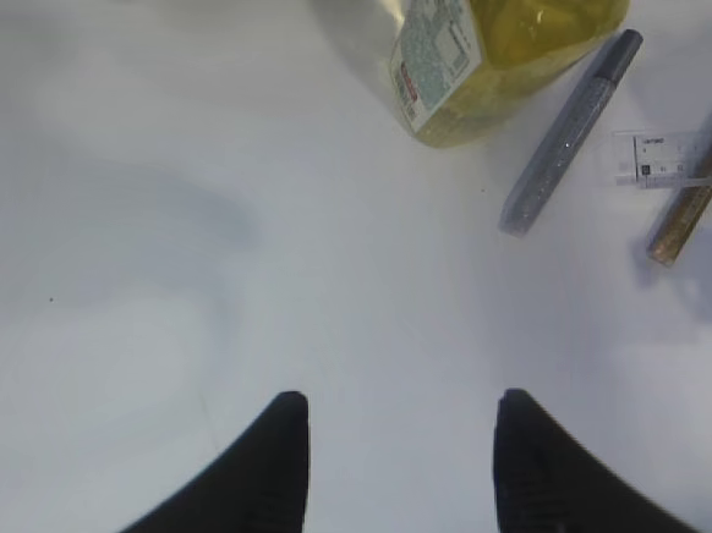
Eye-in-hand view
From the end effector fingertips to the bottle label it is 6.6 inches.
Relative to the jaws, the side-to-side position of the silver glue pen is 3.5 inches right.
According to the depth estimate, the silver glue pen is 12.8 inches from the camera.
